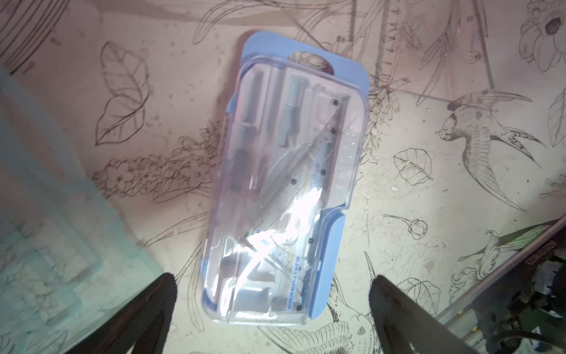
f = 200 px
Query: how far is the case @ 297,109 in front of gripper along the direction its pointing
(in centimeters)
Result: 9.0 cm
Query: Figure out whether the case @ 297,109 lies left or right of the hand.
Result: right
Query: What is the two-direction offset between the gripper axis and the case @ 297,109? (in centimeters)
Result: right 1.8 cm, then up 6.1 cm
